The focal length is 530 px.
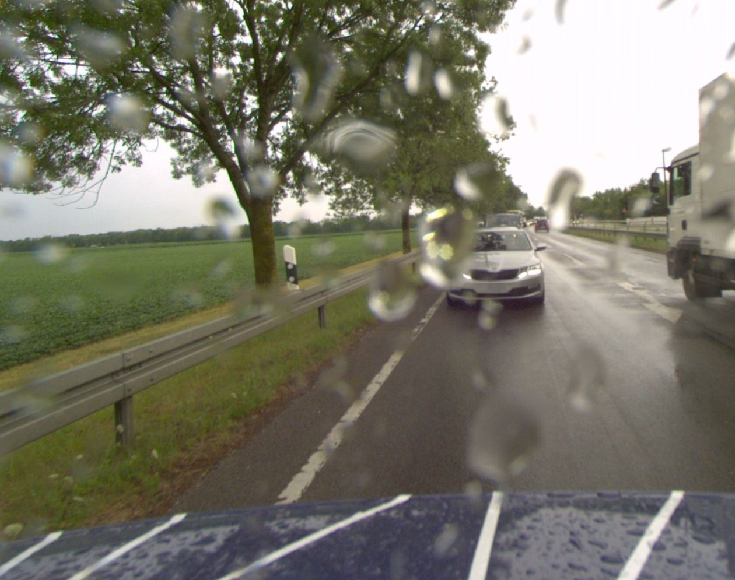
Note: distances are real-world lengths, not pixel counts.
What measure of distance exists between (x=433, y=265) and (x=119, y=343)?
9320mm

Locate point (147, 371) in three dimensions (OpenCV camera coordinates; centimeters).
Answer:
(-142, 53, 424)

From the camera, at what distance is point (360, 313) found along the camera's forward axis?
9.82m

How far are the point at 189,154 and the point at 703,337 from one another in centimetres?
1507

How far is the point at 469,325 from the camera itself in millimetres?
8552

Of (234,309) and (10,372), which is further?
(234,309)

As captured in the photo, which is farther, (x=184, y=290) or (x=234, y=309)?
(x=184, y=290)

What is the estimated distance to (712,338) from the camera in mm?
6104

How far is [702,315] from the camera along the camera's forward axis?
7459mm

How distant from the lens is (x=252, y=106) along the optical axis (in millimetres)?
17589

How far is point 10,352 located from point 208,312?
5.99 meters

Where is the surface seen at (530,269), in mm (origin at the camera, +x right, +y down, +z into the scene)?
(2913, -336, 9041)

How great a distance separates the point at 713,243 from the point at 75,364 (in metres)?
13.1

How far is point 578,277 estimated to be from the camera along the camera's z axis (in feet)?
45.3

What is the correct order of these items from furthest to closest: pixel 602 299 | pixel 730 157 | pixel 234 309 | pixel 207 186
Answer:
pixel 234 309
pixel 207 186
pixel 602 299
pixel 730 157

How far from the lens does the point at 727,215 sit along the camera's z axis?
6330 millimetres

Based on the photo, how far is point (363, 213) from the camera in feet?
123

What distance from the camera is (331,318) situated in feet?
32.7

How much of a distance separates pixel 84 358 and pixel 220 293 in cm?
1063

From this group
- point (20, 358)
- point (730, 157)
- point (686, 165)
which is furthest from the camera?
point (20, 358)

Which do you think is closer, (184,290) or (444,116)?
(444,116)

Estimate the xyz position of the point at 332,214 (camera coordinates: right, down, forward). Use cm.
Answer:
(-174, -456, 3276)

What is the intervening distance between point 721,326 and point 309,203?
49.4 feet
